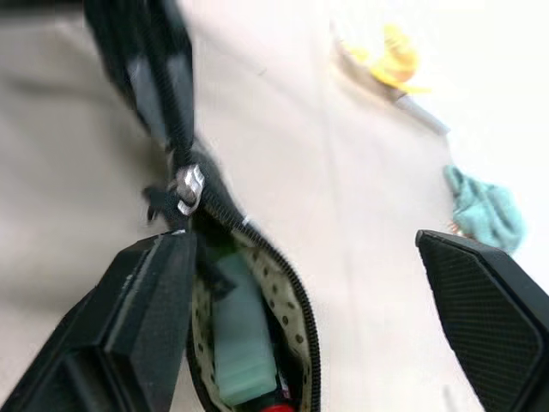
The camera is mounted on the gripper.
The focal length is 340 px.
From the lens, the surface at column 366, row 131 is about 47.5 cm away.
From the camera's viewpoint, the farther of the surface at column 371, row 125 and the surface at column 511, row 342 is the surface at column 371, row 125.
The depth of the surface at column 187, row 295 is 8.8 cm.
